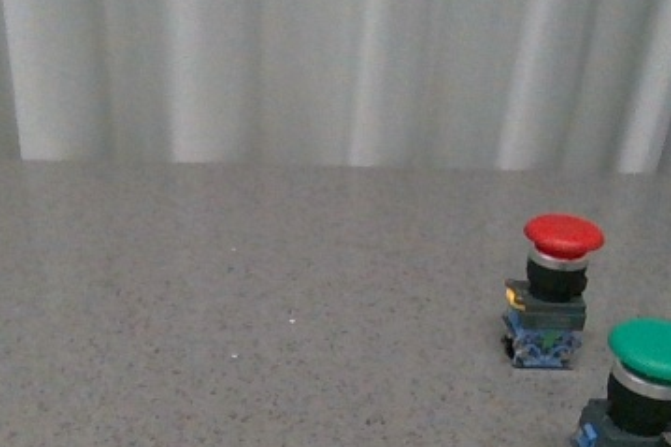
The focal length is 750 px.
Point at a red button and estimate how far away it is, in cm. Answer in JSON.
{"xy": [563, 236], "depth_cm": 36.2}
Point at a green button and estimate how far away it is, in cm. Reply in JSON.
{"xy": [662, 350], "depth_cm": 27.9}
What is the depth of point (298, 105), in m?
0.659
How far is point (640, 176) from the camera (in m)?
0.682
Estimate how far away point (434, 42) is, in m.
0.637
